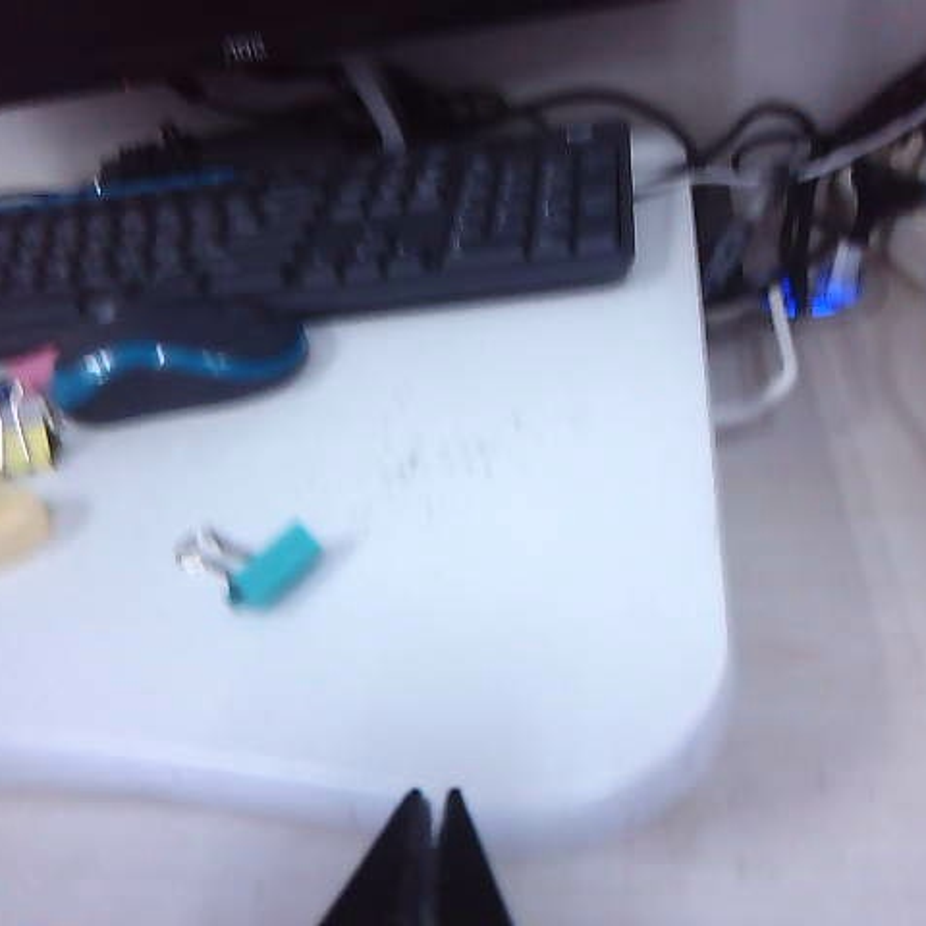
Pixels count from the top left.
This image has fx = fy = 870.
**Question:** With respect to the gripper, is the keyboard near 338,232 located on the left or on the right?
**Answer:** left

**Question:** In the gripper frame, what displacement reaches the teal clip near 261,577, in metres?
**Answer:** 0.065 to the left, 0.071 down and 0.124 forward

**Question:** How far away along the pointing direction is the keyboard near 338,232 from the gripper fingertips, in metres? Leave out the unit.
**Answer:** 0.339

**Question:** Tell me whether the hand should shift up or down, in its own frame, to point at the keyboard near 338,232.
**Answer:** down

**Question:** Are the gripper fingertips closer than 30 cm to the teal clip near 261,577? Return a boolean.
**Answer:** true

